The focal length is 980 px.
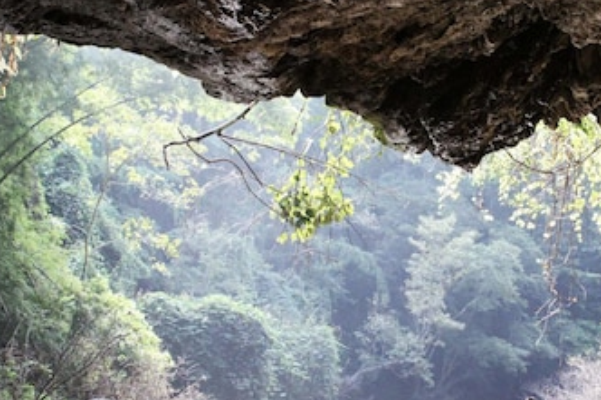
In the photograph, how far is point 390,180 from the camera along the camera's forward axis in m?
42.5

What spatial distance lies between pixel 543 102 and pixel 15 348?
12403 millimetres

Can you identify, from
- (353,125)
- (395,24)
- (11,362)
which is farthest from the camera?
(11,362)

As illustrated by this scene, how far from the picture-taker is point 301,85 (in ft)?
20.3

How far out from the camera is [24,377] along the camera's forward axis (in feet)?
53.9

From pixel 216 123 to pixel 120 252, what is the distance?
869 cm

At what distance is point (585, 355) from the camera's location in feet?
112

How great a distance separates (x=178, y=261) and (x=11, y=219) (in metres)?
18.6

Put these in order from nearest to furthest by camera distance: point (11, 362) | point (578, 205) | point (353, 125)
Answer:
point (353, 125) < point (578, 205) < point (11, 362)

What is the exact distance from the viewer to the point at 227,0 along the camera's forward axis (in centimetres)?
489

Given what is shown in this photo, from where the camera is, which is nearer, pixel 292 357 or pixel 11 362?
pixel 11 362

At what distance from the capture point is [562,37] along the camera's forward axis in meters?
5.76

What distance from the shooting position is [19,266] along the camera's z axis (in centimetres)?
1847

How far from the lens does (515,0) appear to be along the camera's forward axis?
5.22 metres

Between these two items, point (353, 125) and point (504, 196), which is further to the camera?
point (504, 196)

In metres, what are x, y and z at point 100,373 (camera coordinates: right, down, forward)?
(-3.52, 3.08, 17.86)

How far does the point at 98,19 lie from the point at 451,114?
223 centimetres

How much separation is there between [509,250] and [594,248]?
3.60 m

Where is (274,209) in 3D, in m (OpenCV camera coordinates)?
(-0.23, 0.08, 8.97)

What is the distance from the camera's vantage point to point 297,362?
115ft

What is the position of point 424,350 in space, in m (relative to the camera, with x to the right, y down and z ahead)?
(4.77, 5.78, 37.51)

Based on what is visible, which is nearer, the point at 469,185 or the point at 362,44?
the point at 362,44

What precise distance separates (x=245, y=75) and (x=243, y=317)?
27221 mm
